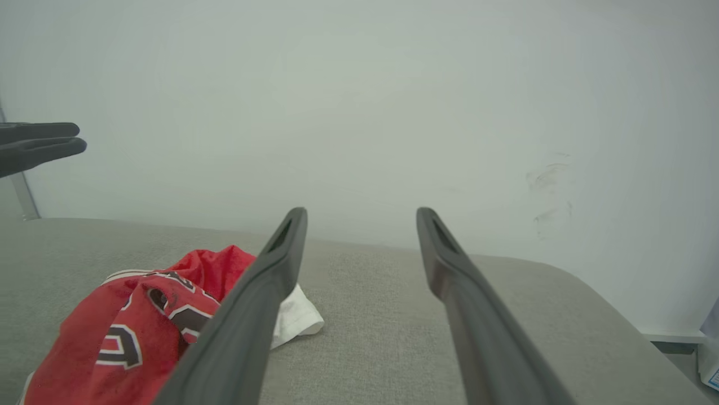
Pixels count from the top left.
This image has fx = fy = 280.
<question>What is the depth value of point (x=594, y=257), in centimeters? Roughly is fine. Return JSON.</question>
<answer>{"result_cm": 64}</answer>
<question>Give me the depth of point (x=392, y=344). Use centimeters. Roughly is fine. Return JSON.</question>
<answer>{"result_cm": 28}</answer>
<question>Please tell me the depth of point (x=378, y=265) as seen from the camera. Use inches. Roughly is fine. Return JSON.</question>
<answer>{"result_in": 17}</answer>
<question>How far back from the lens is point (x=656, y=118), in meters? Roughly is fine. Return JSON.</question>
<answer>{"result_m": 0.53}</answer>
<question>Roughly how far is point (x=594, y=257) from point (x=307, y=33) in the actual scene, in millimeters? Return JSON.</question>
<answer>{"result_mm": 828}</answer>
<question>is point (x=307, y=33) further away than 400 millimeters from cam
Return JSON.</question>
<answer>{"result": true}</answer>
